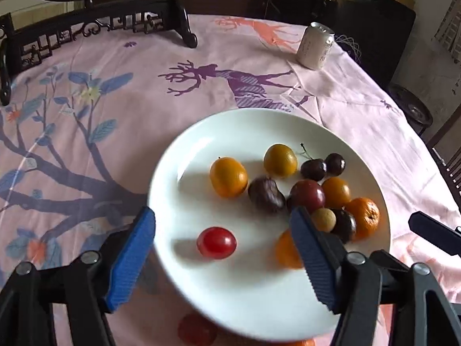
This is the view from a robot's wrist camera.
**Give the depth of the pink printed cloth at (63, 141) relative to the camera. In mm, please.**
261 mm

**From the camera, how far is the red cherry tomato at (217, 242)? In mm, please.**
184 mm

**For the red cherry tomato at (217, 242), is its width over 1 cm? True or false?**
true

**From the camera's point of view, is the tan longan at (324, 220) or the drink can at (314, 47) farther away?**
the drink can

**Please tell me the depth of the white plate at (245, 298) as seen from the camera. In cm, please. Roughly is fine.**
18 cm

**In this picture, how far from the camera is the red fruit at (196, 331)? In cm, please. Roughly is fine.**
14 cm

